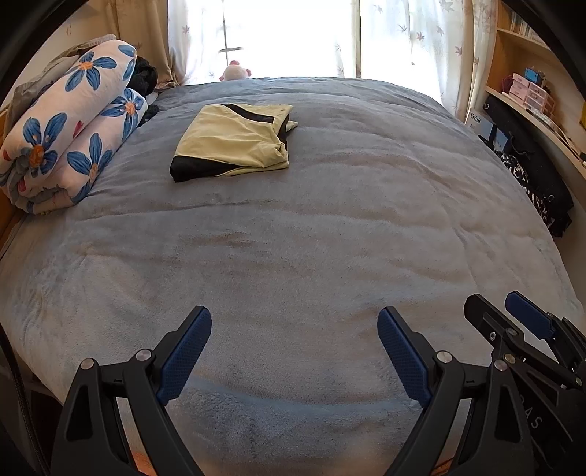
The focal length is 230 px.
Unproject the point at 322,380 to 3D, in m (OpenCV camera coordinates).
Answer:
(0.036, 0.153, 0.229)

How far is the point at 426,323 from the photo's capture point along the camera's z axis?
265 millimetres

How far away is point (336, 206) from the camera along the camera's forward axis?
1.304 feet

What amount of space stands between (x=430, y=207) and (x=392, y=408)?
0.381 metres

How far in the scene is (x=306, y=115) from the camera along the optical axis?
0.622 m

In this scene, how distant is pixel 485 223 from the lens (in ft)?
1.243

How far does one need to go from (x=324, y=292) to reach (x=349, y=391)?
13.7 centimetres

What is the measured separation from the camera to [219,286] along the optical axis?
304mm

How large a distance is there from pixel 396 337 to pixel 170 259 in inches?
13.60

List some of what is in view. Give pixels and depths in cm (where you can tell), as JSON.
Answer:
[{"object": "blue-grey fleece blanket", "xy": [311, 227], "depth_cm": 36.7}, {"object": "small plush toy", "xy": [236, 71], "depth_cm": 100.3}, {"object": "rolled floral quilt", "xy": [70, 125]}]

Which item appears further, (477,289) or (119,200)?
(119,200)

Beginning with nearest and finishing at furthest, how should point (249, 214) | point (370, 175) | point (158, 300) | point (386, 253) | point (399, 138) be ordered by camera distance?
point (158, 300)
point (386, 253)
point (249, 214)
point (370, 175)
point (399, 138)

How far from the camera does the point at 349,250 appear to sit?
339mm

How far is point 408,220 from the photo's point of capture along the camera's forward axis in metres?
0.378

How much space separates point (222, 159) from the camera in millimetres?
439

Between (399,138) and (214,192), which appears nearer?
(214,192)

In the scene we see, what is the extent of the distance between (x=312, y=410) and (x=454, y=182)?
0.593m

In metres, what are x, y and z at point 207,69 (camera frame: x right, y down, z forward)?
(-0.520, -1.108, 1.001)
